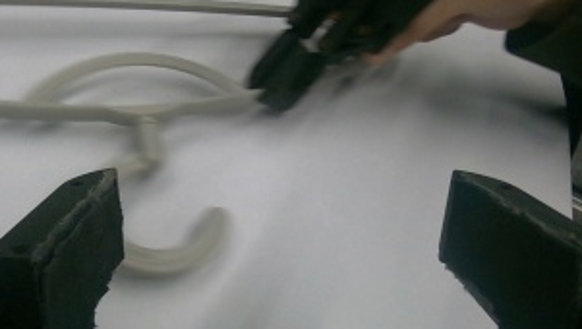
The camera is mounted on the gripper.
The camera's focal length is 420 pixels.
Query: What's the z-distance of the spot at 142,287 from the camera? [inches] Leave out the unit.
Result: 6.9
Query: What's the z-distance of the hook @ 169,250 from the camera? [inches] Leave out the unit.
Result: 7.4
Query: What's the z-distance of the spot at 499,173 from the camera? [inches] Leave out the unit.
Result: 11.3
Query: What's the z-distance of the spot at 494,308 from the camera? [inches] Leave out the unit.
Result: 3.5
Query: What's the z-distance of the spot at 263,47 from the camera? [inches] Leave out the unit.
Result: 12.4
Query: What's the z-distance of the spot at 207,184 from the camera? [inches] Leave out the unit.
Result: 8.7
